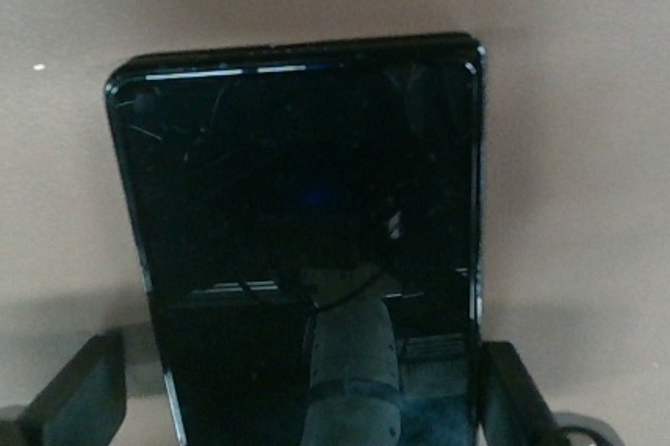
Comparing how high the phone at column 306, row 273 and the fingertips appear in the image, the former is higher.
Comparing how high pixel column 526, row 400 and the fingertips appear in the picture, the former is lower.
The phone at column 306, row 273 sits 0.049 m from the gripper's fingertips.
